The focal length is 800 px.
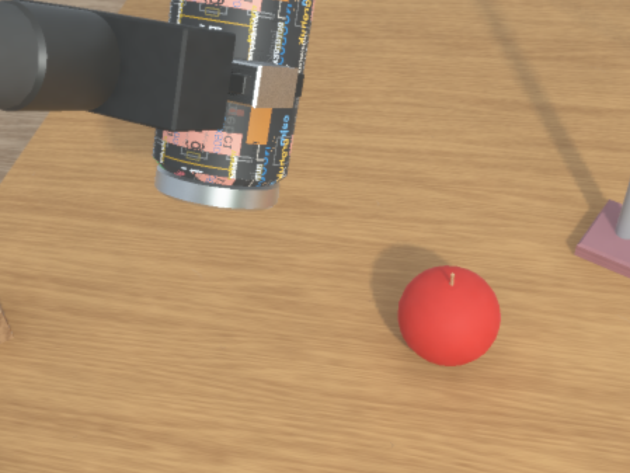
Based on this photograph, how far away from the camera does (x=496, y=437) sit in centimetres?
54.4

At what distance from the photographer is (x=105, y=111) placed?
364 mm

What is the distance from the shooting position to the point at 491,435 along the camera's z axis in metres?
0.545

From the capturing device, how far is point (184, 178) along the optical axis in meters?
0.456

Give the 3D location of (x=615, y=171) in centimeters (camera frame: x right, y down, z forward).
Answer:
(26.7, -5.8, 72.5)

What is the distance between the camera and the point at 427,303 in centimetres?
54.9

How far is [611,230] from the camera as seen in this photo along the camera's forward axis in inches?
25.71

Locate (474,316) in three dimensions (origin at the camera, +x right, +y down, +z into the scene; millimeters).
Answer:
(107, 53, 544)

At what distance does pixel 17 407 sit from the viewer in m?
0.576

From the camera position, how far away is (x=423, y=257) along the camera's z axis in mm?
663

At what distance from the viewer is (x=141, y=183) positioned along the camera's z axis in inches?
29.40
